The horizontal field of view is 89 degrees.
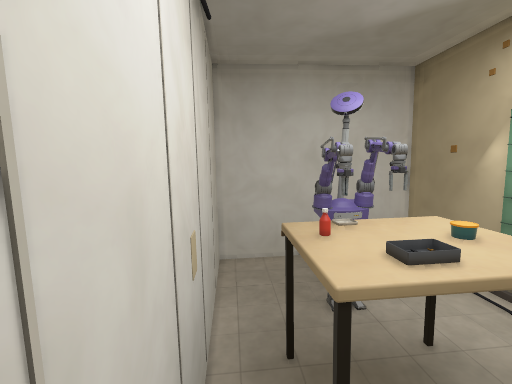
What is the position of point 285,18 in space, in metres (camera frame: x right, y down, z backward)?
(0.237, -1.393, -2.087)

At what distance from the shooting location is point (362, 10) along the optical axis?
1.998 m

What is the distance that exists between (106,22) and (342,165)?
1254 mm

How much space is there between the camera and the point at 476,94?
2442 mm

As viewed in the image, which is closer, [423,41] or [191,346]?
[191,346]

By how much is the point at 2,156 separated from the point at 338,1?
7.513 ft

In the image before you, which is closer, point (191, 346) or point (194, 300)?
point (191, 346)

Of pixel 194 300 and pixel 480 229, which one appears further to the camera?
pixel 480 229

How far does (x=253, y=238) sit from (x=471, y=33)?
301.9 cm

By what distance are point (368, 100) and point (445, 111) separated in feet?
2.681

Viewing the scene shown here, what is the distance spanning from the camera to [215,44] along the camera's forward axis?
2519 millimetres

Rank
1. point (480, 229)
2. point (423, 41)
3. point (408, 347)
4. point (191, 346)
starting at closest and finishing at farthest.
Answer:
point (191, 346) → point (480, 229) → point (408, 347) → point (423, 41)

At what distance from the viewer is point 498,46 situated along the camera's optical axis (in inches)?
87.78

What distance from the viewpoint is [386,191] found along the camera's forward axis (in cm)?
338.1

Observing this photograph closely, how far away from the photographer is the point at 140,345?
49.8 cm

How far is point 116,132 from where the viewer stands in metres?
0.424

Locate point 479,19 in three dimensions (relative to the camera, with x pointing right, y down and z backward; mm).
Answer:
(1864, -1438, -2167)

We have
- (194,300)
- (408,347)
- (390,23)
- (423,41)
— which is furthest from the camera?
(423,41)

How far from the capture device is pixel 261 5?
6.252 ft

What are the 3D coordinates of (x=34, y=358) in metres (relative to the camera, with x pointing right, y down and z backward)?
(-0.197, 0.148, -0.231)

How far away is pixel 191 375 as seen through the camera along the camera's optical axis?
3.388 feet

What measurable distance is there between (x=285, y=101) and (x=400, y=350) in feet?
8.611

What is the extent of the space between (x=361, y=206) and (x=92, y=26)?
209.8 cm
